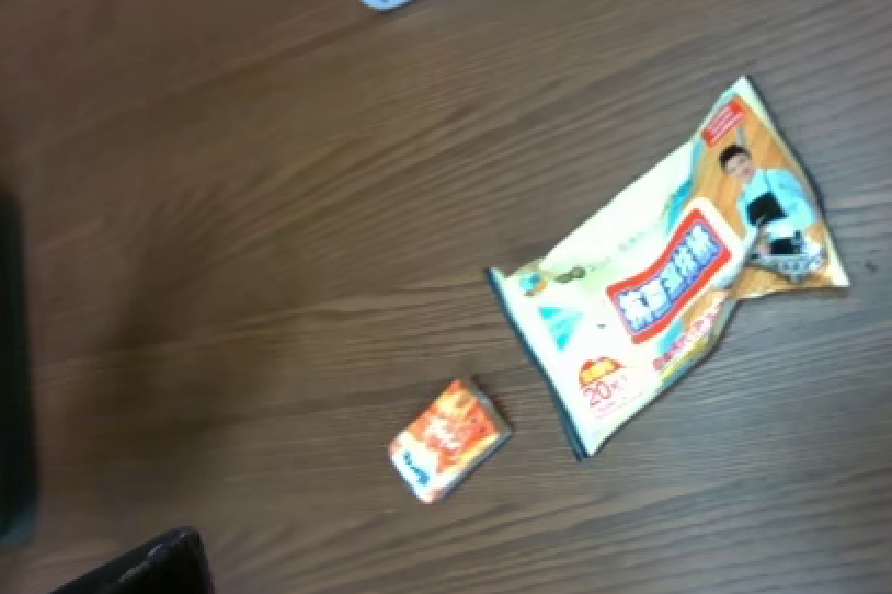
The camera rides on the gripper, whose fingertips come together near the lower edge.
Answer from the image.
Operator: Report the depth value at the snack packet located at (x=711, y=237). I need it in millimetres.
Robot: 405
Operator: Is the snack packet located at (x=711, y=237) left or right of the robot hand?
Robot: right
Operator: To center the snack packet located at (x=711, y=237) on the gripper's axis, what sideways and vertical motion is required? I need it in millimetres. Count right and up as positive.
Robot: (89, -61)
